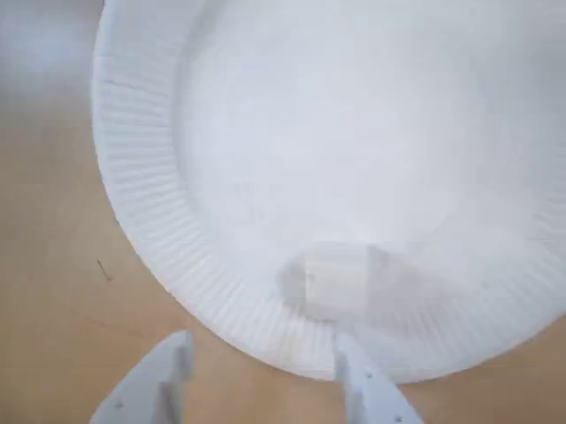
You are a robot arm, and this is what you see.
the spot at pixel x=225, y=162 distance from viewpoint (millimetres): 140
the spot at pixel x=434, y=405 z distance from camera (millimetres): 139
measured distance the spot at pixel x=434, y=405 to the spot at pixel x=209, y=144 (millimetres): 157
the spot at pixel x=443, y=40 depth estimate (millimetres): 110
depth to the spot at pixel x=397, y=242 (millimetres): 135
